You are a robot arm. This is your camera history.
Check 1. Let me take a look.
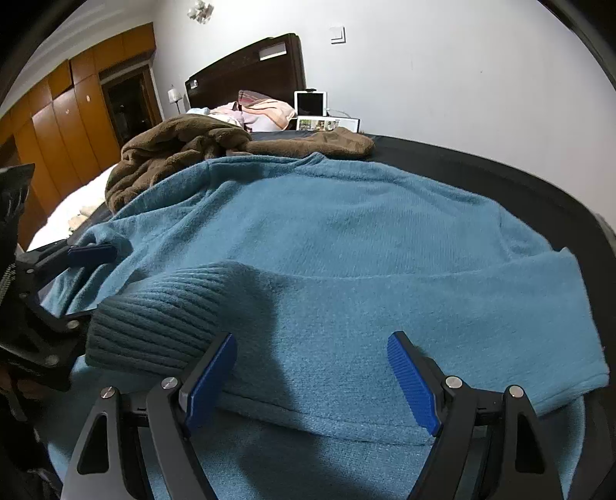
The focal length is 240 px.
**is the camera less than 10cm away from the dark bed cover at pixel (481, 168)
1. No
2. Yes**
1.

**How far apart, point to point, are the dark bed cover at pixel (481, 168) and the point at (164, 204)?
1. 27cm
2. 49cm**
2.

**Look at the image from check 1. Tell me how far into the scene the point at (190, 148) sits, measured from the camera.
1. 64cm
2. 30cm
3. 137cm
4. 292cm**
2.

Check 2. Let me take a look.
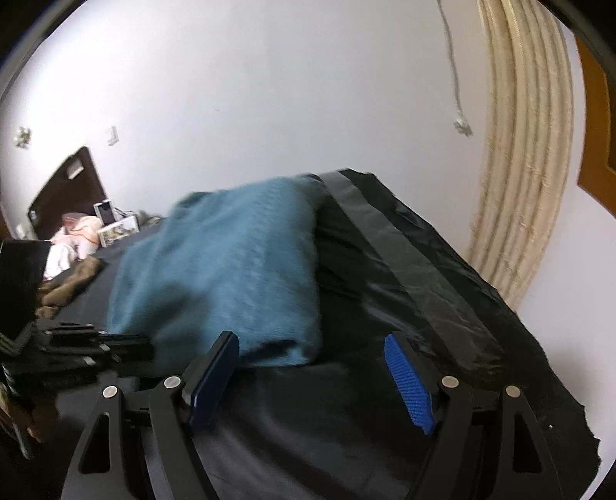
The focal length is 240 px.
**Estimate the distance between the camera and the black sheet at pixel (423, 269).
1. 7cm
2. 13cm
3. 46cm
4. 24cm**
4.

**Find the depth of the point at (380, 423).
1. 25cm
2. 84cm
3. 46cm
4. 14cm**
4.

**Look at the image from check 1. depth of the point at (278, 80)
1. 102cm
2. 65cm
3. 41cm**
1.

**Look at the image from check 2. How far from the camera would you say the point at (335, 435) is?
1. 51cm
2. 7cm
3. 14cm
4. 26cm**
3.

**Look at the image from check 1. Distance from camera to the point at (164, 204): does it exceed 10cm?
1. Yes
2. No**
1.

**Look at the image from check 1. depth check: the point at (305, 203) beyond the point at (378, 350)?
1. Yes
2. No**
1.

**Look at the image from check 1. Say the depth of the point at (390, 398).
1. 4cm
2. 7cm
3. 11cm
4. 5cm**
3.

